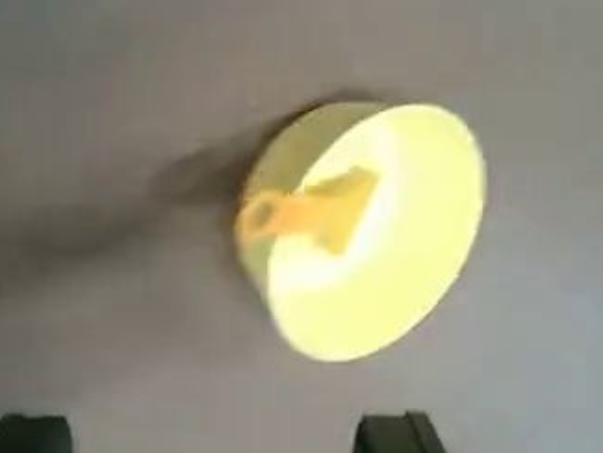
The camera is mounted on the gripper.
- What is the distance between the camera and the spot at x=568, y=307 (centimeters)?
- 53.4 centimeters.
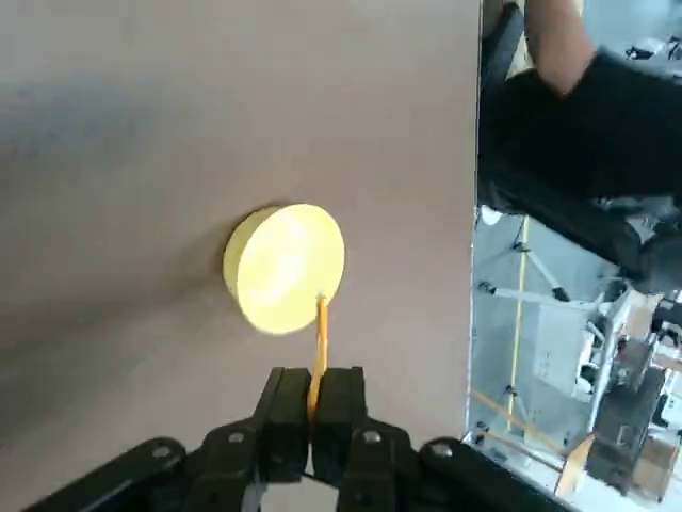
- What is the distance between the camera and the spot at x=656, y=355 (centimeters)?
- 215.3 centimeters.
